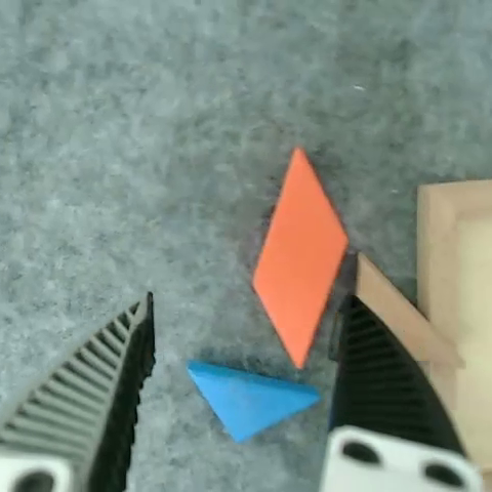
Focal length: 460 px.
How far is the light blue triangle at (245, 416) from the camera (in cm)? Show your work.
Real size ≈ 2.3 cm
Edges: (240, 441), (256, 374)
Size in pixels = √((256 - 240)² + (441 - 374)²) = 69 px
Distance from the camera = focal length · real size / size in pixels = 460 · 2.3 / 69 = 15.3 cm
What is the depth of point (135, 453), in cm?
16.5
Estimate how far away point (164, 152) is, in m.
0.15
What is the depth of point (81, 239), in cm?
15.2
